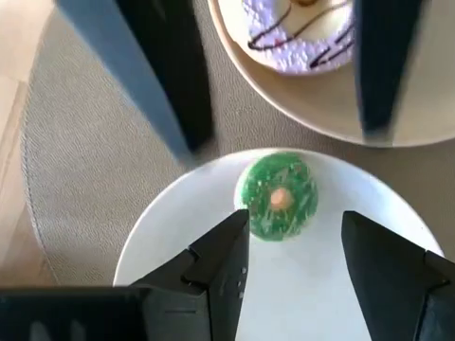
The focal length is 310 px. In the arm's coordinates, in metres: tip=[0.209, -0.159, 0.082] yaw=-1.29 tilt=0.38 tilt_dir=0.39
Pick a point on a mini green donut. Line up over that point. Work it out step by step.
Mini green donut: pixel (276, 190)
Where the gripper would land: (297, 212)
Gap right in the image ≈ -0.010 m
Gap up in the image ≈ 0.011 m
Image right, in the arm's axes = (cos(yaw), sin(yaw)) = (cos(-1.29), sin(-1.29)) = (0.277, -0.961)
Image up, in the arm's axes = (-sin(yaw), cos(yaw)) = (0.961, 0.277)
Move = gap right · image right + gap up · image up = -0.010 · (0.277, -0.961) + 0.011 · (0.961, 0.277) = (0.008, 0.013) m
New position = tip + move = (0.209, -0.159) + (0.008, 0.013) = (0.217, -0.146) m
Length of the move = √(0.008² + 0.013²) = 0.015 m
Lined up before moving (within 0.02 m)? 0.015 < 0.02, so yes
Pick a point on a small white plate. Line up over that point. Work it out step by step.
Small white plate: pixel (301, 307)
Where the gripper would land: (297, 212)
Gap right in the image ≈ 0.003 m
Gap up in the image ≈ -0.062 m
Image right, in the arm's axes = (cos(yaw), sin(yaw)) = (cos(-1.29), sin(-1.29)) = (0.277, -0.961)
Image up, in the arm's axes = (-sin(yaw), cos(yaw)) = (0.961, 0.277)
Move = gap right · image right + gap up · image up = 0.003 · (0.277, -0.961) + (-0.062) · (0.961, 0.277) = (-0.059, -0.020) m
New position = tip + move = (0.209, -0.159) + (-0.059, -0.020) = (0.150, -0.179) m
Length of the move = √((-0.059)² + (-0.020)²) = 0.062 m
Lined up before moving (within 0.02 m)? 0.062 ≥ 0.02, so no
